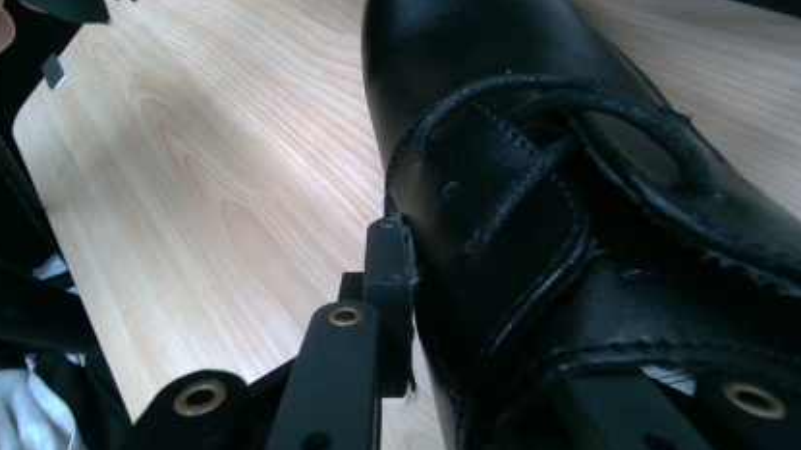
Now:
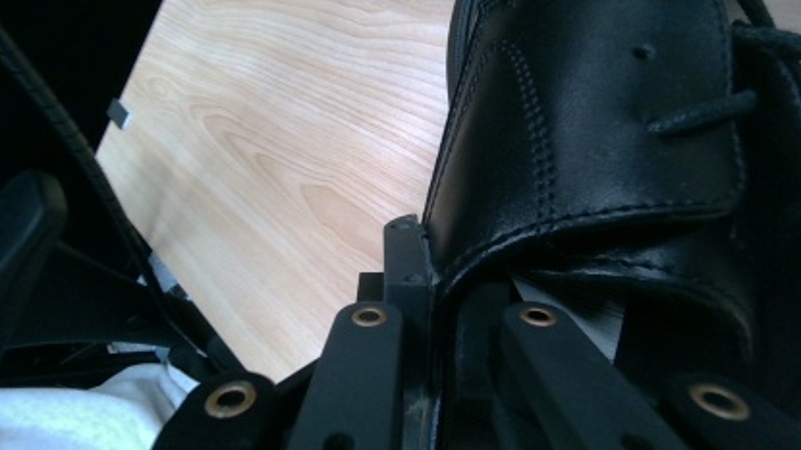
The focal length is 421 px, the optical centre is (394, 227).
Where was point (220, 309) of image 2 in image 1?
[109, 318]
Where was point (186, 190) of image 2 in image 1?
[104, 174]
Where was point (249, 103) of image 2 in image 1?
[191, 96]
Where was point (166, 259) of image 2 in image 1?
[66, 246]
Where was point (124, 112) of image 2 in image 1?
[60, 72]
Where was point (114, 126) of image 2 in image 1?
[46, 84]
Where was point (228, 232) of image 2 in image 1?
[137, 233]
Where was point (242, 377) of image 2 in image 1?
on the gripper
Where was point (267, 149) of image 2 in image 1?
[197, 152]
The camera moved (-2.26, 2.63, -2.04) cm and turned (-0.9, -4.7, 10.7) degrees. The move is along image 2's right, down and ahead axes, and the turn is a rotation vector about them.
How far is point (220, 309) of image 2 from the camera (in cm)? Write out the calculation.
In image 1: (109, 318)
Lens distortion: small
Corrected for the turn = (109, 318) rotated by (0.9, 4.7, -10.7) degrees = (177, 352)
Shift in x = 177 - 220 = -43 px
Pixels from centre = 177 - 394 = -217 px
Depth = (focal length * move right - pixels from centre * move ahead) / shift = (421 * (-2.26) - (-217) * (-2.04)) / (-43) = (-951.46 - 442.68) / (-43) = -1394.14 / (-43) = 32.4 cm
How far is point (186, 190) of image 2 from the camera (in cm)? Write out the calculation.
In image 1: (104, 174)
Lens distortion: small
Corrected for the turn = (104, 174) rotated by (0.9, 4.7, -10.7) degrees = (147, 219)
Shift in x = 147 - 186 = -39 px
Pixels from centre = 147 - 394 = -247 px
Depth = (focal length * move right - pixels from centre * move ahead) / shift = (421 * (-2.26) - (-247) * (-2.04)) / (-39) = (-951.46 - 503.88) / (-39) = -1455.34 / (-39) = 37.3 cm
